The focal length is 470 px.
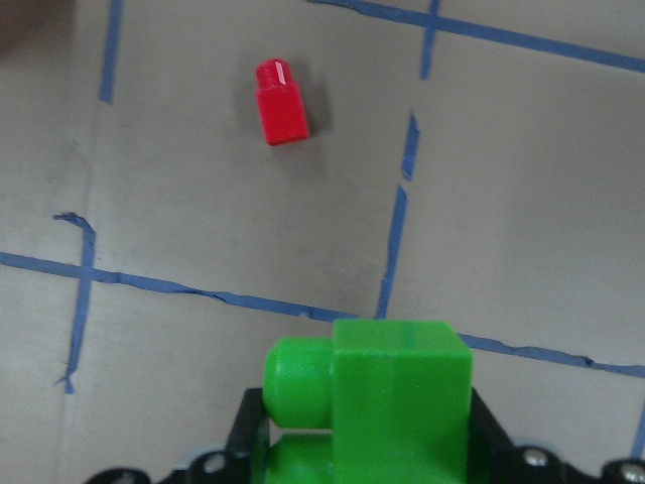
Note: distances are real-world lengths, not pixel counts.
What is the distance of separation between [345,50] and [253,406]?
293 millimetres

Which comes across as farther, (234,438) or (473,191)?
(473,191)

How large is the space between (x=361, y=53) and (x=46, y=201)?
272 millimetres

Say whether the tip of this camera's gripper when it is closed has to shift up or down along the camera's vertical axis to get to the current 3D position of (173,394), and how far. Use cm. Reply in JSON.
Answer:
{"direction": "down", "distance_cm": 7.0}

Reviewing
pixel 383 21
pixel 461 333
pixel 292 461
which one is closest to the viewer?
pixel 292 461

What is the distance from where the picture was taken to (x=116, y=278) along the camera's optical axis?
375mm

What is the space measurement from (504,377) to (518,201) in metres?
0.146

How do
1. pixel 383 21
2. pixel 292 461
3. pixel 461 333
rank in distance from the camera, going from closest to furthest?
pixel 292 461, pixel 383 21, pixel 461 333

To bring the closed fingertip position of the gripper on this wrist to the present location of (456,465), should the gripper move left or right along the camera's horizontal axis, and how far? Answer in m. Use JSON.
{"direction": "right", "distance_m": 0.018}

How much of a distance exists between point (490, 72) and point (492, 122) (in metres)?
0.038

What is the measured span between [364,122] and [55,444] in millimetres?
371

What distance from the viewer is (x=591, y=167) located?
1.207ft

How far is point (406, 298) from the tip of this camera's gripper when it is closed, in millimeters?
226

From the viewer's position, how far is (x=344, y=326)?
147 millimetres

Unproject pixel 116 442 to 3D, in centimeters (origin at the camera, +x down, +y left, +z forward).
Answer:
(17.2, 17.9, 39.2)

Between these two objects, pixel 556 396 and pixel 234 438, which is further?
pixel 556 396

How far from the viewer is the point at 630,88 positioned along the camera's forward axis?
36.1cm

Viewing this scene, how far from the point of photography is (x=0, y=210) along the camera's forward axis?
367mm

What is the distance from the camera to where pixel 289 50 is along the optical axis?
355 millimetres

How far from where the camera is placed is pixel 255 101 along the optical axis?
0.359 metres

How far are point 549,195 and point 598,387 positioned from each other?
169mm

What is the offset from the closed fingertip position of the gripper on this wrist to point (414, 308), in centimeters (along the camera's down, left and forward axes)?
(-0.4, -5.9, 22.0)

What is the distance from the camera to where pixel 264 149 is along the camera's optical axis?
36.4cm

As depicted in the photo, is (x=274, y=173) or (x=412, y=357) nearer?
(x=412, y=357)

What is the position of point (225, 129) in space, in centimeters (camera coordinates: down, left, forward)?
(-8.5, 8.0, 36.2)

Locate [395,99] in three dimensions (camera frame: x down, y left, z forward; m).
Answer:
(-0.108, -0.052, 0.360)

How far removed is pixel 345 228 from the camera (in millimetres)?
372
